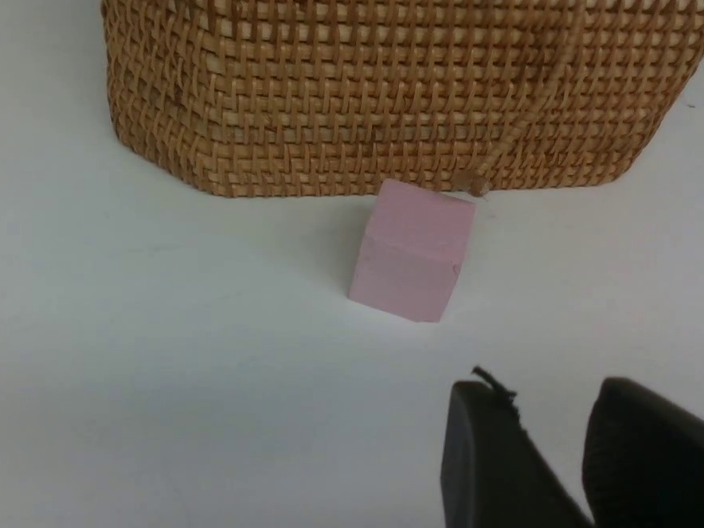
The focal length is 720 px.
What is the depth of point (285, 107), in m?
0.270
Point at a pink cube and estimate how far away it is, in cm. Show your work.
Position in the image: (419, 224)
Opposite edges: (394, 314), (430, 191)
Size in pixels = √((430 - 394)² + (314 - 191)²) = 128 px
Physical size ≈ 4.7 cm
Distance = focal length × physical size / size in pixels = 720 × 4.7 / 128 = 26.4 cm
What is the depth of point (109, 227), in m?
0.285
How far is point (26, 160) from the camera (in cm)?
30.8
